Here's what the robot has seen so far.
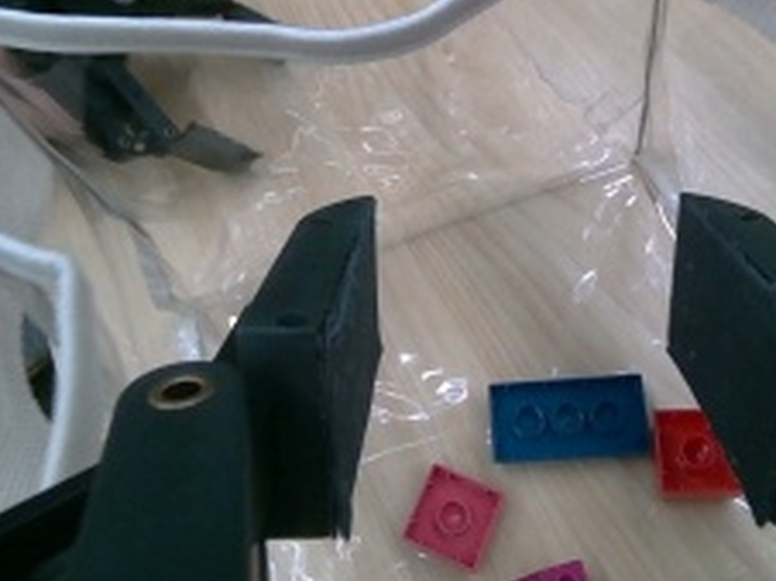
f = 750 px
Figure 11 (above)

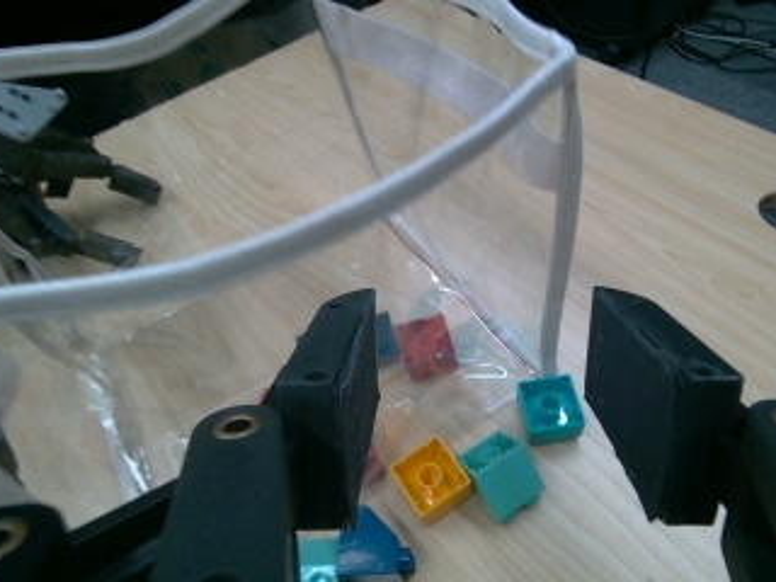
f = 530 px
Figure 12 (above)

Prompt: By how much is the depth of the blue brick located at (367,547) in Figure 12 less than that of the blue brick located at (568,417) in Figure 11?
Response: 2 inches

